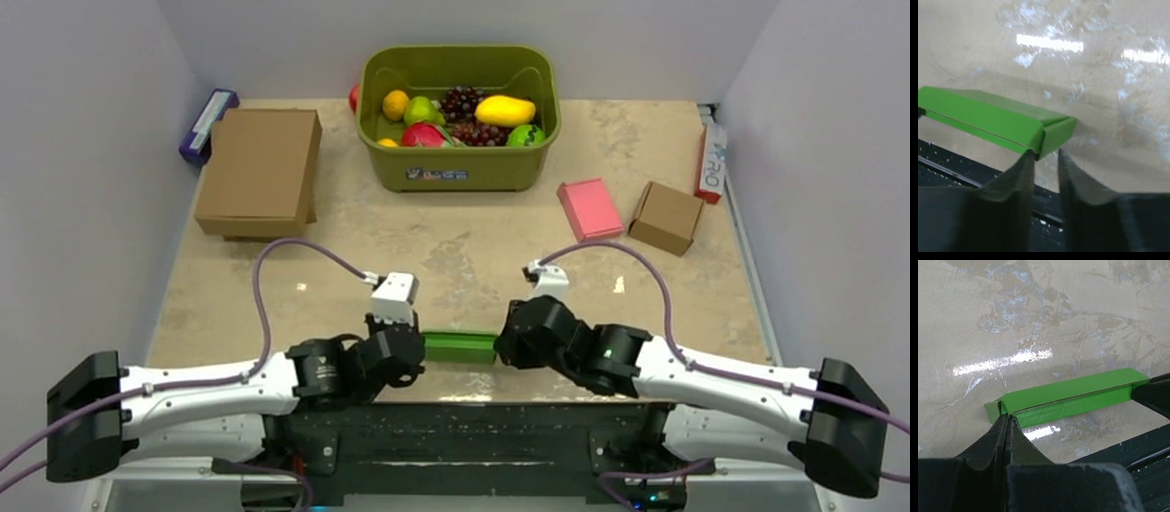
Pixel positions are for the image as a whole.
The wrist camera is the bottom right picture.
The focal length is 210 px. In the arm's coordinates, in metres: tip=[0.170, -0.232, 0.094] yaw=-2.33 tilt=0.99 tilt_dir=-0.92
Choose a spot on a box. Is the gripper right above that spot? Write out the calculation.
Box: pixel (1068, 396)
Spot straight below the gripper: (992, 419)
Offset right in the image ≈ 0.044 m
Offset up in the image ≈ 0.019 m
Image right, in the arm's axes = (cos(yaw), sin(yaw)) = (cos(-2.33), sin(-2.33)) = (-0.688, -0.725)
Image up, in the arm's axes = (-sin(yaw), cos(yaw)) = (0.725, -0.688)
Move = offset right × image right + offset up × image up = 0.044 × (-0.688, -0.725) + 0.019 × (0.725, -0.688) = (-0.016, -0.045) m
New position = tip + move = (0.170, -0.232) + (-0.016, -0.045) = (0.154, -0.277) m
Distance to move = √((-0.016)² + (-0.045)²) = 0.048 m
Lined up (within 0.02 m)? 0.048 ≥ 0.02, so no
